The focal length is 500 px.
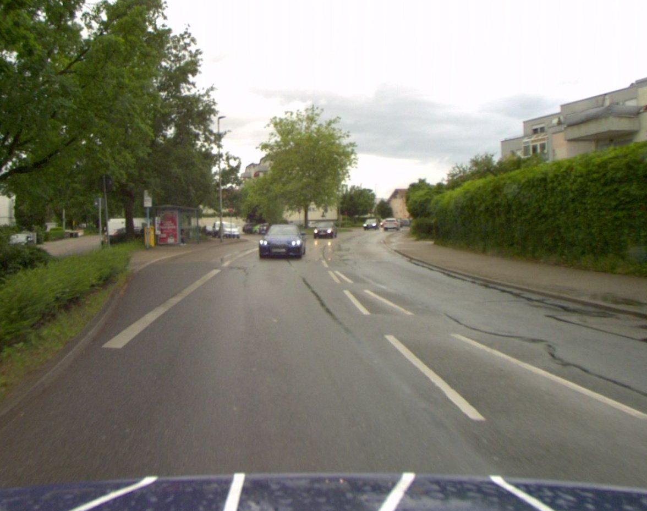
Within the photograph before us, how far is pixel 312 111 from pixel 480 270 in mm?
60861

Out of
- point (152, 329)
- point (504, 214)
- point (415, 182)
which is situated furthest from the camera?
point (415, 182)

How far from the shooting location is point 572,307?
34.3 ft

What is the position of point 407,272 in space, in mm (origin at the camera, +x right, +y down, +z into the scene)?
(2457, 500, 16672)

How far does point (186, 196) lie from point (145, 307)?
2597cm

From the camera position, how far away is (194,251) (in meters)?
25.9

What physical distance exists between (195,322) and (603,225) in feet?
37.6

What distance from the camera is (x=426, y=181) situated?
51.7m

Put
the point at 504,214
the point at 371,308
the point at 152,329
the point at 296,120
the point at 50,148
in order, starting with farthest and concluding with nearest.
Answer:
the point at 296,120 > the point at 504,214 > the point at 50,148 > the point at 371,308 > the point at 152,329

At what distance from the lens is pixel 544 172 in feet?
54.2

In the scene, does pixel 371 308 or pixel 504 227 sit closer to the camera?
pixel 371 308

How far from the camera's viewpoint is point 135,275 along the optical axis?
14.7 m

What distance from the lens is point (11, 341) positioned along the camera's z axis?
16.2 feet

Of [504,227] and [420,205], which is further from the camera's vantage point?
[420,205]

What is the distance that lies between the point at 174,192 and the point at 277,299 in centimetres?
2520

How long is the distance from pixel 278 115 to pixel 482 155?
33.2 metres

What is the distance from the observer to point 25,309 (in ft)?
17.2

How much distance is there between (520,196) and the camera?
18.3m

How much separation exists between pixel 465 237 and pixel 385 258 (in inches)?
215

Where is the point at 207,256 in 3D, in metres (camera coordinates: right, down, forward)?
(-5.64, 0.04, 23.04)

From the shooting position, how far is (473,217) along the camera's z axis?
2408 centimetres

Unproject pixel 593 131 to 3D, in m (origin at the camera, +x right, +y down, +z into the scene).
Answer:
(14.05, -6.79, 29.46)

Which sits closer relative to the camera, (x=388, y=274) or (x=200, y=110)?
(x=388, y=274)
